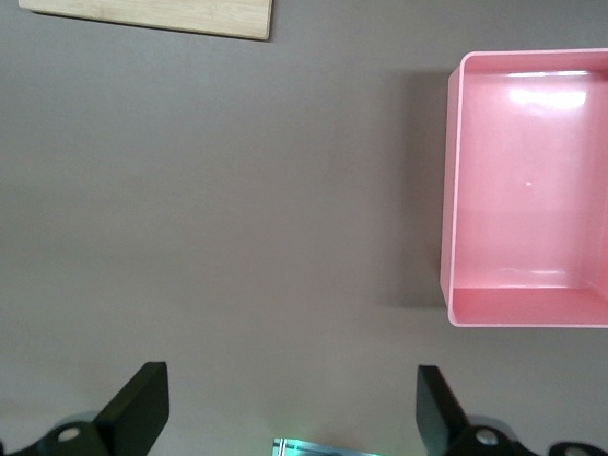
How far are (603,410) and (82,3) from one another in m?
0.948

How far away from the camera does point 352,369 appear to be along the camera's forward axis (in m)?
0.659

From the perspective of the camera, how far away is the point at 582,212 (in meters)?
0.558

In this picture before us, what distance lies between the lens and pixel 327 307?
63.8 centimetres

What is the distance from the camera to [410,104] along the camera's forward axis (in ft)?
1.816

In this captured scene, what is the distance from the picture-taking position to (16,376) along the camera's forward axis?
28.83 inches

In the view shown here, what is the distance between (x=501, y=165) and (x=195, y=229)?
0.441 meters

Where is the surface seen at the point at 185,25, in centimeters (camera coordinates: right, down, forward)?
(-15.5, -26.5, 55.3)

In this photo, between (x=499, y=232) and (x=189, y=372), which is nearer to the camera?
(x=499, y=232)

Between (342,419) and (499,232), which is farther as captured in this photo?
(342,419)

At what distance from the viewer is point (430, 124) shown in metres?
0.557

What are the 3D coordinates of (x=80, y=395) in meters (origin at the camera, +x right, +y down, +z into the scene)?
(-0.374, 0.280, 0.727)

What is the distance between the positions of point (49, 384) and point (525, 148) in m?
0.830

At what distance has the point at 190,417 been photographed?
2.343ft

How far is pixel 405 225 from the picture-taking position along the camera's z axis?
23.41 inches

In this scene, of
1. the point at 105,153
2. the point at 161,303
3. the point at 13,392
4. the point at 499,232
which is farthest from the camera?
the point at 13,392

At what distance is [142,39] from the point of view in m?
0.573

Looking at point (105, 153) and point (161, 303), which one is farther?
point (161, 303)

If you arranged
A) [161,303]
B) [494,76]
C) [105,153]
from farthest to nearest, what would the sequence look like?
[161,303]
[105,153]
[494,76]

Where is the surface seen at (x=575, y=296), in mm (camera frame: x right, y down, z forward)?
(372, 95, 560)

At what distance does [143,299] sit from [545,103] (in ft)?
2.100

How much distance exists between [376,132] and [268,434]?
0.515 metres

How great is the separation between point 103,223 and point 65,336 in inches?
8.21
